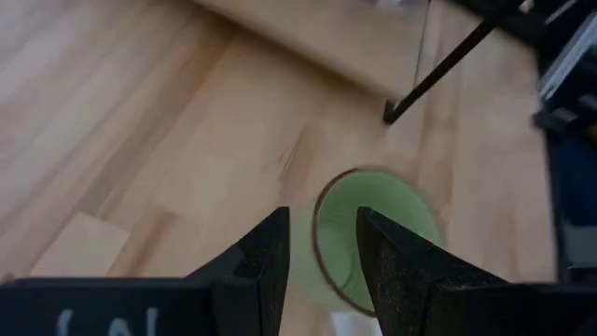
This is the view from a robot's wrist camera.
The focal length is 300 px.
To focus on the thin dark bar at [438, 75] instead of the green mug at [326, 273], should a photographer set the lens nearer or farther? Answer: farther
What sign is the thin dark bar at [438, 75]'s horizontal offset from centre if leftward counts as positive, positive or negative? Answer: negative
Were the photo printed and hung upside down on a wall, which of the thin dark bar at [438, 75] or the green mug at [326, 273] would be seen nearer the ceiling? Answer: the green mug
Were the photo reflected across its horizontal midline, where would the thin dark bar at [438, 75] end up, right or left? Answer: right
